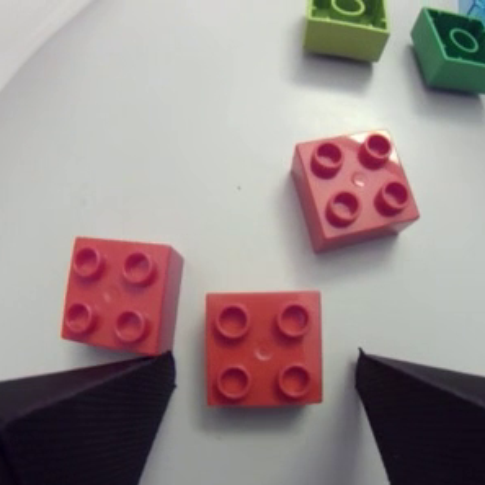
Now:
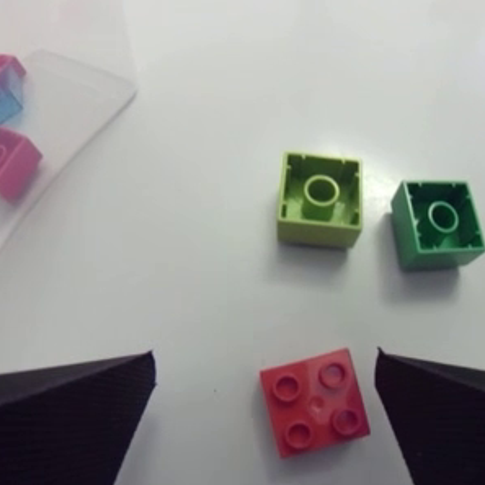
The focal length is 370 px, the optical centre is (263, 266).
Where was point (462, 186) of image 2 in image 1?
[478, 23]
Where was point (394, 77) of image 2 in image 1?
out of view
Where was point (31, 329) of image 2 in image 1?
[30, 158]
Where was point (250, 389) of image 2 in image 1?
[282, 186]
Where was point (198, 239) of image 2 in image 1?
[219, 53]
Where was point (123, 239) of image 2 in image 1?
[138, 60]
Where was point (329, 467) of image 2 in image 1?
[374, 276]
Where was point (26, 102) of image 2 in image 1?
out of view
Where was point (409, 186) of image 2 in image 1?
[429, 12]
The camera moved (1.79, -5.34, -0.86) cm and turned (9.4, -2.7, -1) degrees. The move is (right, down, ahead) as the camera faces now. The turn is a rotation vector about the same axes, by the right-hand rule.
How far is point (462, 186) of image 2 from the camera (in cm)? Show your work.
Match in image 1: (478, 23)
Lens distortion: too large to triangulate
Depth ≈ 13.7 cm
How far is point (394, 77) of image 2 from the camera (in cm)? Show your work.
Match in image 1: out of view, so can't triangulate
Depth ≈ 18.6 cm
